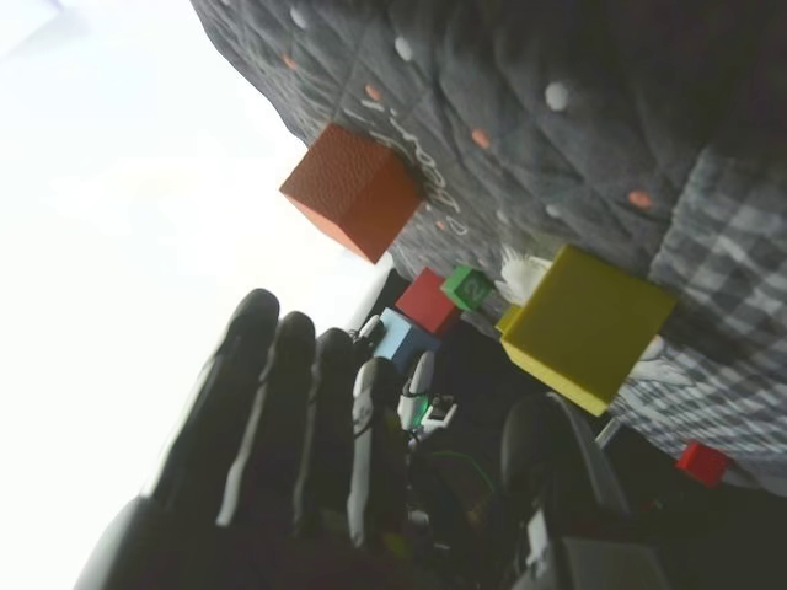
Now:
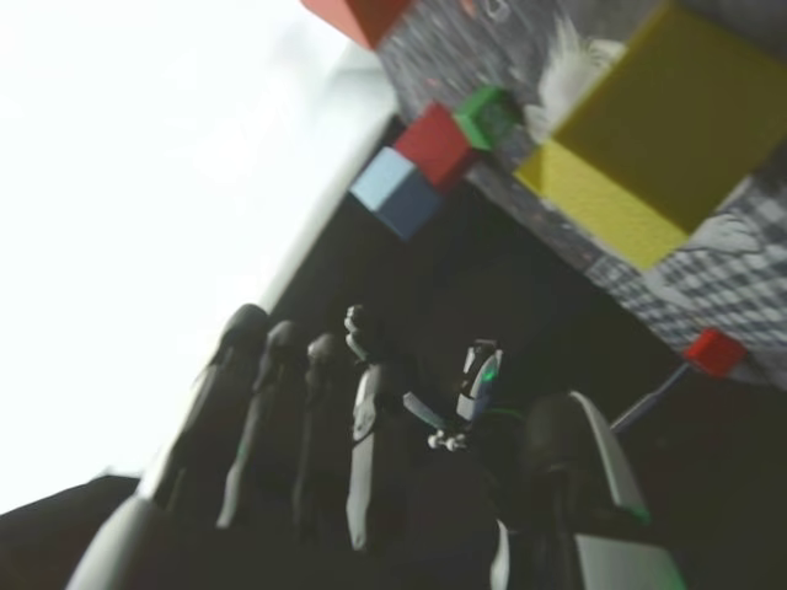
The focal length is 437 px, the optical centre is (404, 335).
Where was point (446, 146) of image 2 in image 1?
[440, 303]
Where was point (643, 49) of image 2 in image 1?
[556, 276]
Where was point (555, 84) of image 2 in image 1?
[511, 274]
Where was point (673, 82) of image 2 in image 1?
[580, 296]
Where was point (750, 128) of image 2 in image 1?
[637, 322]
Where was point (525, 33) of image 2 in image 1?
[483, 244]
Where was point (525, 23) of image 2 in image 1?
[481, 240]
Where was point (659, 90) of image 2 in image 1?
[572, 301]
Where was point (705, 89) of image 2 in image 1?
[601, 299]
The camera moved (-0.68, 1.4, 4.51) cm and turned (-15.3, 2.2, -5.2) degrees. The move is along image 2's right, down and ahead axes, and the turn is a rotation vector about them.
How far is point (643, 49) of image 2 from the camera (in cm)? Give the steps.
Match in image 1: (556, 276)
Lens distortion: too large to triangulate
Estimated depth ≈ 10.3 cm
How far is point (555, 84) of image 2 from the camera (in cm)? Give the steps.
Match in image 1: (511, 274)
Lens distortion: too large to triangulate
Estimated depth ≈ 16.3 cm
